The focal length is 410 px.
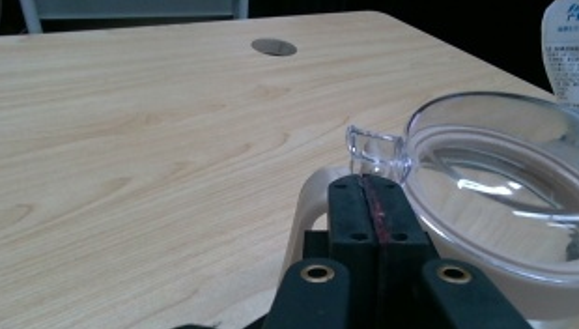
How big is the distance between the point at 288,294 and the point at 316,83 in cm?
34.2

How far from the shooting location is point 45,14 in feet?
4.613

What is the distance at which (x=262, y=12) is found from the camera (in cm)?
183.5

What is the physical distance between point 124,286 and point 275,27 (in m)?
0.386

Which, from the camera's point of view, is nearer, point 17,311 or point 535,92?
point 17,311

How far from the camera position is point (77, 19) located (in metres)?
1.472

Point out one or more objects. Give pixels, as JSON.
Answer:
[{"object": "clear lid", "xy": [531, 178]}]

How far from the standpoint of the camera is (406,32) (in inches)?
22.05

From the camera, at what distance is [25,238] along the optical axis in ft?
0.671

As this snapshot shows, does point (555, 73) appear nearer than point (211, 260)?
No

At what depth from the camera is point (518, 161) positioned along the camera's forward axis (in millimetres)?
146

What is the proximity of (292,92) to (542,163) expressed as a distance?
25.0cm

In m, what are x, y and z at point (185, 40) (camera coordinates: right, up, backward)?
(-0.104, 0.126, -0.427)

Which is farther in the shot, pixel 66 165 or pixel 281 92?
pixel 281 92

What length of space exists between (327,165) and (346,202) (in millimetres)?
191

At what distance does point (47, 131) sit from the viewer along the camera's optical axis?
0.275 m

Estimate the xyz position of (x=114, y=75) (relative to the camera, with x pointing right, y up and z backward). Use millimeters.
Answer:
(-143, 73, -349)

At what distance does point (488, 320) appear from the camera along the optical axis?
5.6cm
